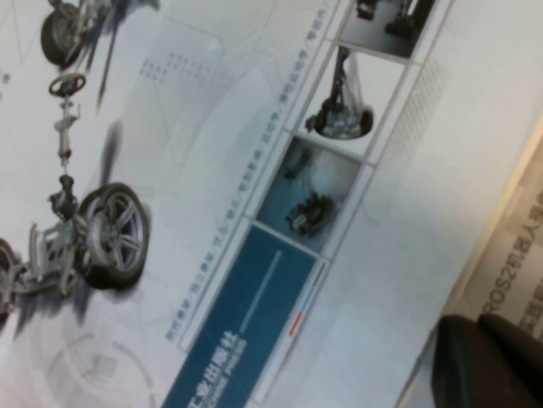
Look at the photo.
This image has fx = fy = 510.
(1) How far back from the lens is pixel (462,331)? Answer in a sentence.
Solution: I'd estimate 9.6 cm.
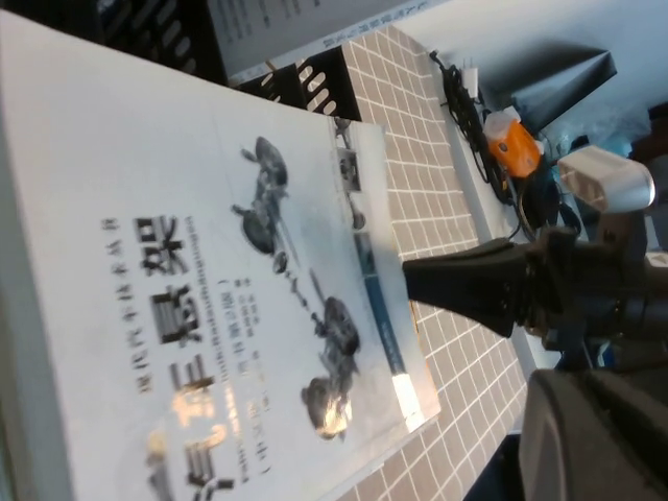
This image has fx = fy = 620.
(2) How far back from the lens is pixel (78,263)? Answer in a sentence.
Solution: I'd estimate 21.3 cm.
